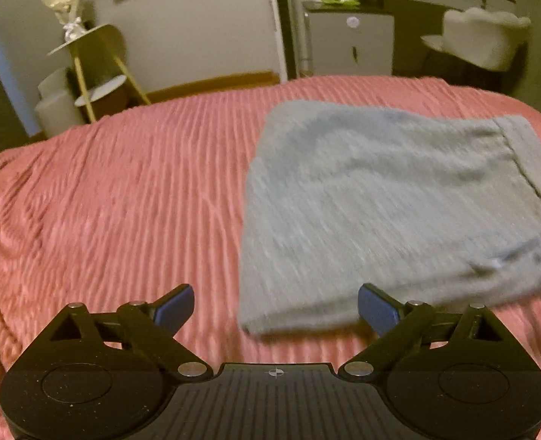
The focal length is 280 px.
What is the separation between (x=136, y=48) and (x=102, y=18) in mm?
362

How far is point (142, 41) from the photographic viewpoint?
1.443 m

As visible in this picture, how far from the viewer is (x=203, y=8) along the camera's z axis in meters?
1.324

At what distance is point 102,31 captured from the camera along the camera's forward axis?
126.5 centimetres

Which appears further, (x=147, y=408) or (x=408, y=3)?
(x=408, y=3)

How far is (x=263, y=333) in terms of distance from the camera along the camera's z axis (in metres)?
0.187

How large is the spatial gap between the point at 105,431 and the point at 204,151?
1.138 ft

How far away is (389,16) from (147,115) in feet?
3.851

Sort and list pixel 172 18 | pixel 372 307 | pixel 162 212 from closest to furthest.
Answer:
pixel 372 307, pixel 162 212, pixel 172 18

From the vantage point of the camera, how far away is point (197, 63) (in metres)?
1.607

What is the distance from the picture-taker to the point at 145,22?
134.4cm

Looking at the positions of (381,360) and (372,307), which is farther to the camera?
(372,307)

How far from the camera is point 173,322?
110mm

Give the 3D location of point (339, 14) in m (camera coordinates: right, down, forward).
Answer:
(0.300, -0.910, 0.986)

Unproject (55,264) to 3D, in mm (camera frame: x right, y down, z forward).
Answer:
(-248, 51, 256)

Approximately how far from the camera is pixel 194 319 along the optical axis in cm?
20.6

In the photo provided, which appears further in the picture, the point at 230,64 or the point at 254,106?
the point at 230,64

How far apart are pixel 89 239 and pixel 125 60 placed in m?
1.843

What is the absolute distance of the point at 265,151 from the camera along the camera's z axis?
0.918 feet

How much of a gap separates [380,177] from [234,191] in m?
0.146

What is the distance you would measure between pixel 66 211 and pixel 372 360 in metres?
0.405

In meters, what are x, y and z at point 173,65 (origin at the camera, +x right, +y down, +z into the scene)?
(-0.651, -1.022, 1.608)

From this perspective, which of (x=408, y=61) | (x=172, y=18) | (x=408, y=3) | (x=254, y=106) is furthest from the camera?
(x=172, y=18)
